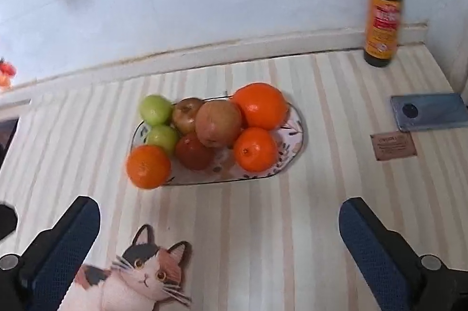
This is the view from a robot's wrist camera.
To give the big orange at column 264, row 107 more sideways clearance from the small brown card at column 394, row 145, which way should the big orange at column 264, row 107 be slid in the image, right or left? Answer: left
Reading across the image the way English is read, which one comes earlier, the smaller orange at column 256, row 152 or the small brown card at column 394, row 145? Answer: the smaller orange
